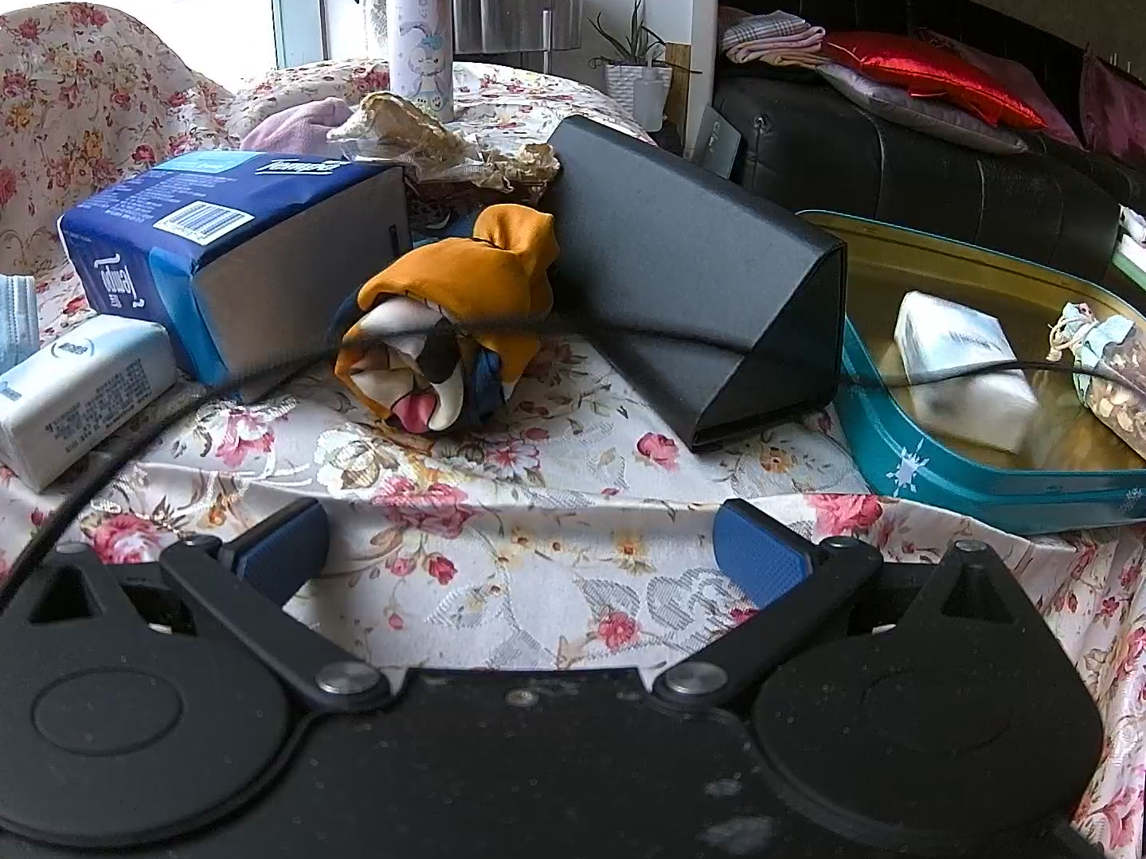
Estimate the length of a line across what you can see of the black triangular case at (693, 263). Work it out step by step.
Physical span ≈ 7.3 cm
Endpoints: (631, 385), (733, 186)
Apparent span = sqrt((733 - 631)^2 + (385 - 186)^2) = 224 px
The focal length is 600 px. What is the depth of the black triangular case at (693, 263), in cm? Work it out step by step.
Distance = focal length * physical span / apparent span = 600 * 7.3 / 224 = 19.6 cm
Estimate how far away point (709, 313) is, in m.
0.169
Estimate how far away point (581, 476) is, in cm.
16.4
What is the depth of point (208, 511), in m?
0.147
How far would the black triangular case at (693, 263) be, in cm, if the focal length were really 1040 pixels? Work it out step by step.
Distance = focal length * physical span / apparent span = 1040 * 7.3 / 224 = 33.9 cm
